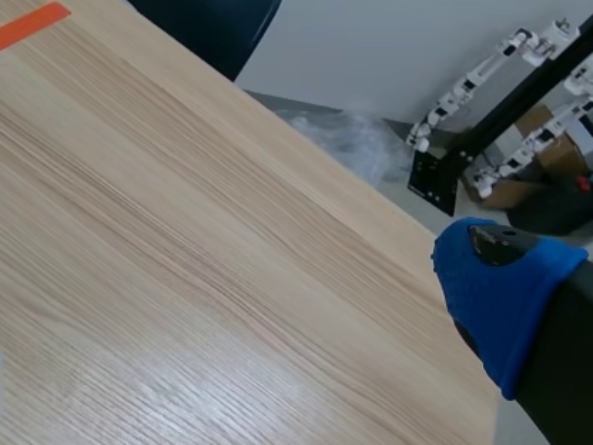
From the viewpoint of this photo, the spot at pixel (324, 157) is 0.58 m away.
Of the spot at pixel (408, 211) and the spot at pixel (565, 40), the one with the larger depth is the spot at pixel (408, 211).
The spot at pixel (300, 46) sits 1.56 m from the camera.
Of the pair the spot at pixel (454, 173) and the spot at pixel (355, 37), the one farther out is the spot at pixel (454, 173).
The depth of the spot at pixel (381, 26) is 1.57 m.
